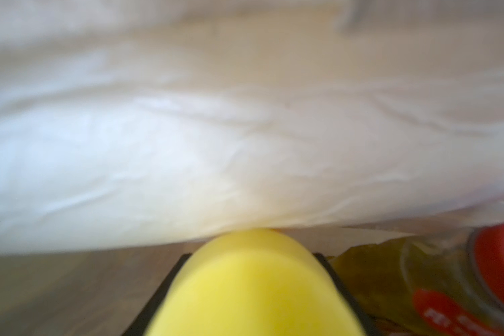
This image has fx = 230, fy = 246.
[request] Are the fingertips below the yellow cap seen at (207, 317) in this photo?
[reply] no
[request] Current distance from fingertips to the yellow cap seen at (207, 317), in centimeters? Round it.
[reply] 4 cm
